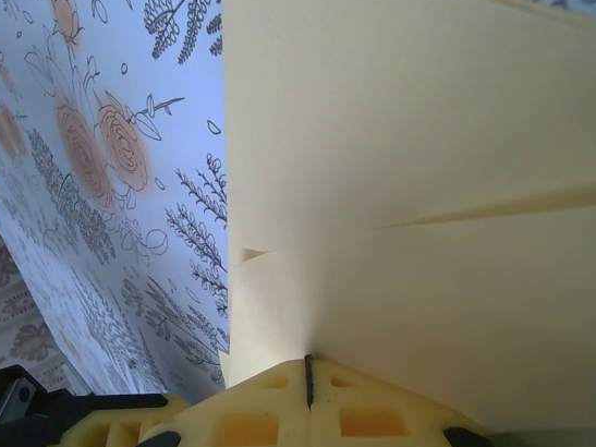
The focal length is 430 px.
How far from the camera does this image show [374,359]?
0.079 m

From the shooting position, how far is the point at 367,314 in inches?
2.97

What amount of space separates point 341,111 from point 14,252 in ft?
1.886

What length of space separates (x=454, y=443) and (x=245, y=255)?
2.18 inches

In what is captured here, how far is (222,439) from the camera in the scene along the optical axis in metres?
0.067

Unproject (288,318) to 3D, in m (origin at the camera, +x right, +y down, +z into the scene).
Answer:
(-0.002, 0.021, 0.094)

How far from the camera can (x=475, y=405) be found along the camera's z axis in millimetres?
66

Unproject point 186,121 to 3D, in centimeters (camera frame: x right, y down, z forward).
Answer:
(-2.4, -2.2, 9.2)

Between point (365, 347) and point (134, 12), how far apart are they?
0.083 metres

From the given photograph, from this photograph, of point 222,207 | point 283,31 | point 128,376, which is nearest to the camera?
point 283,31

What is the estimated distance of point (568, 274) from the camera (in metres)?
0.048

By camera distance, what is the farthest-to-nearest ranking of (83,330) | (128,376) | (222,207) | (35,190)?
1. (83,330)
2. (128,376)
3. (35,190)
4. (222,207)

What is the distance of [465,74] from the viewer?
0.046 m

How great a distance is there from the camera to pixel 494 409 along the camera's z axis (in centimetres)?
6.4

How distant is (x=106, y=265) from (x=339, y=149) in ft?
0.554

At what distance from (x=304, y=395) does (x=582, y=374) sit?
0.042 metres

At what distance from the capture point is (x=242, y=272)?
0.325 feet

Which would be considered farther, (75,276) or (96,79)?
(75,276)

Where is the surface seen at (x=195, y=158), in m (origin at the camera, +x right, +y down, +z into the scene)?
(-0.023, -0.015, 0.095)

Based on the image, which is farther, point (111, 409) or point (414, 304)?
point (111, 409)

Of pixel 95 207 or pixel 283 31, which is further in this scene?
pixel 95 207

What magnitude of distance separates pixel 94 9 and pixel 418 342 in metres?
0.104

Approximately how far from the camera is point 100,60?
0.111 m
